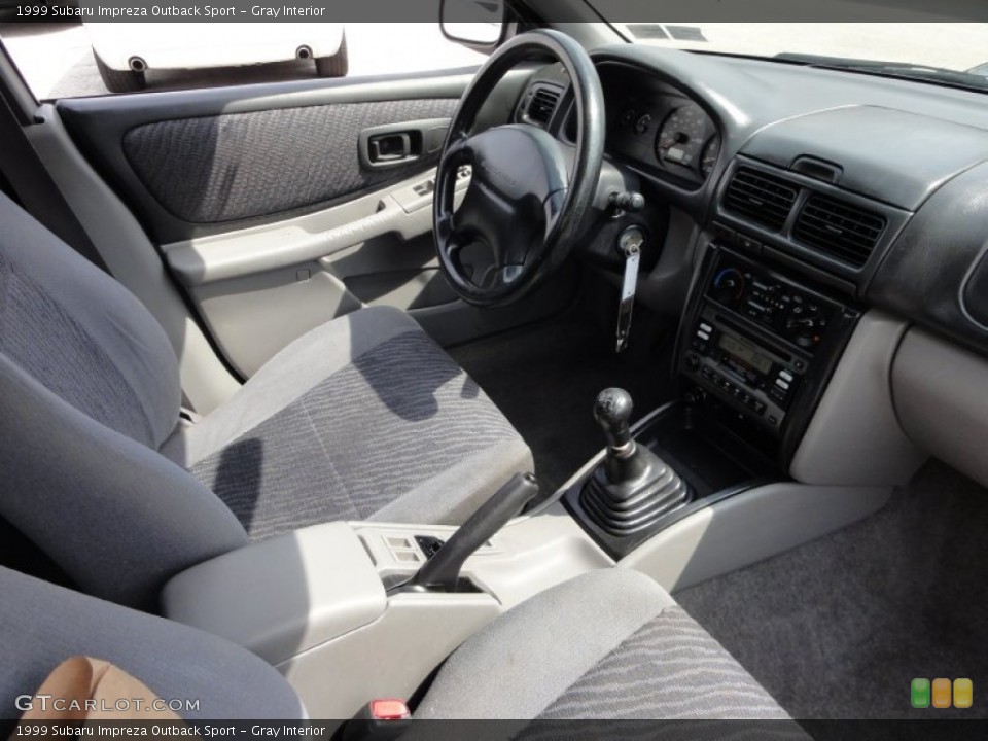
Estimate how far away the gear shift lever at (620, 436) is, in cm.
129.4
